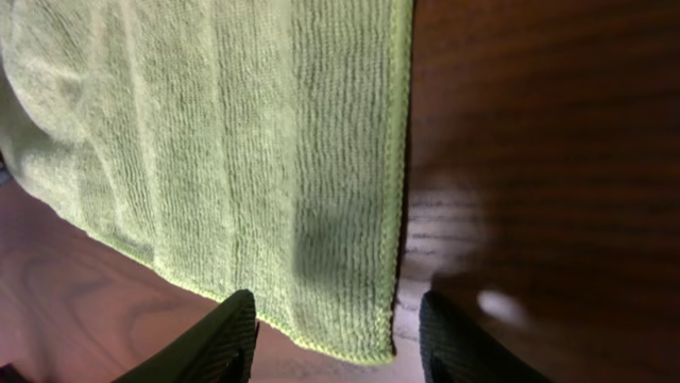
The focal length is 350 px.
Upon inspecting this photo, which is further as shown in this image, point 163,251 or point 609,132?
point 163,251

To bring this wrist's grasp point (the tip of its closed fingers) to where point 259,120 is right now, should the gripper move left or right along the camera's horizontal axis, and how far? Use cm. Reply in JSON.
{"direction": "left", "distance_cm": 2.3}

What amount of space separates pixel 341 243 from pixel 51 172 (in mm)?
195

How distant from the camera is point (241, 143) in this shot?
11.2cm

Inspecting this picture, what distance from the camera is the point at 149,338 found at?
7.77 inches

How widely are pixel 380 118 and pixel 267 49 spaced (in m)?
0.041

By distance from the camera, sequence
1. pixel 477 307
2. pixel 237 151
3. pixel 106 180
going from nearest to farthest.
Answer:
pixel 477 307
pixel 237 151
pixel 106 180

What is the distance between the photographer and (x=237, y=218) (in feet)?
0.401

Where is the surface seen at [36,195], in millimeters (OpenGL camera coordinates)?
(-200, -3, -227)

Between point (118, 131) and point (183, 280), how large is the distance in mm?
73

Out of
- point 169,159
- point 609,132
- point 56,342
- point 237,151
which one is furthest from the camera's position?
point 56,342

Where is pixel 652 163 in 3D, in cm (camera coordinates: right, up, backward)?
(5.5, 0.5, -5.9)

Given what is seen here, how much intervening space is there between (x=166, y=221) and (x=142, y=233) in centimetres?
2.6

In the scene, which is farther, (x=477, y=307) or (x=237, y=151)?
(x=237, y=151)

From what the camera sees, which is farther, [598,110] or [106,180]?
[106,180]

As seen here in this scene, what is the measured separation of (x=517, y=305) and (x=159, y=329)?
7.15 inches

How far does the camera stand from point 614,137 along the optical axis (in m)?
0.062

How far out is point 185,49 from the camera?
118 millimetres

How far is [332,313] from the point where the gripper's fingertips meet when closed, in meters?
0.008

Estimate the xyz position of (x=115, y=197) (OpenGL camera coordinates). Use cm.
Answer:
(-11.0, -0.4, -17.0)

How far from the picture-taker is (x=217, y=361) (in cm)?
6.7

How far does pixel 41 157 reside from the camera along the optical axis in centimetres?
20.2

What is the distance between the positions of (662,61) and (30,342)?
549 millimetres

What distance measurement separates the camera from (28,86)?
0.616 feet

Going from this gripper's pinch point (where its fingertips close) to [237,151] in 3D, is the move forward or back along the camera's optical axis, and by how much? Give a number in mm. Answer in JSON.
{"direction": "forward", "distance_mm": 19}

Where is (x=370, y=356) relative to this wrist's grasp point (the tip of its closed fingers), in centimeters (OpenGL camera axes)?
(1.0, -1.3, -0.5)

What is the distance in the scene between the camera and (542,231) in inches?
2.81
